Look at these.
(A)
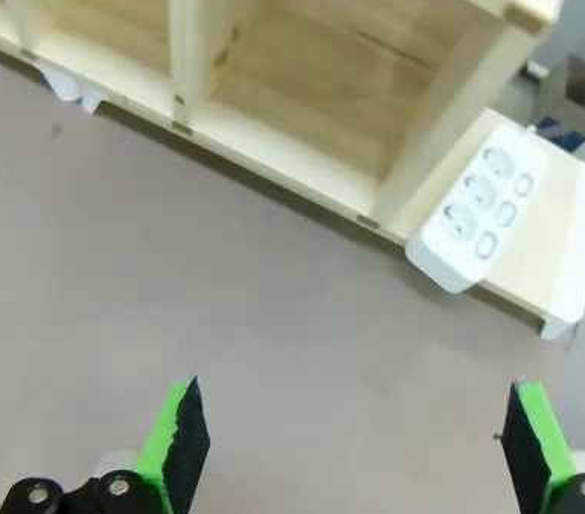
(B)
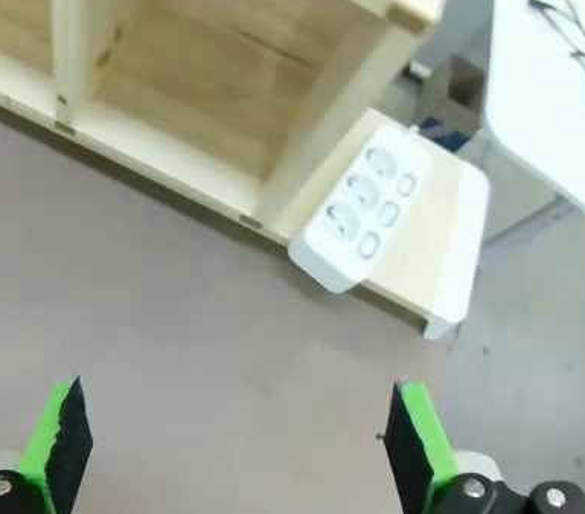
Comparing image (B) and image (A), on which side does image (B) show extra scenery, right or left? Right.
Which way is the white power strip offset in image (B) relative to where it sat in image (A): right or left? Left.
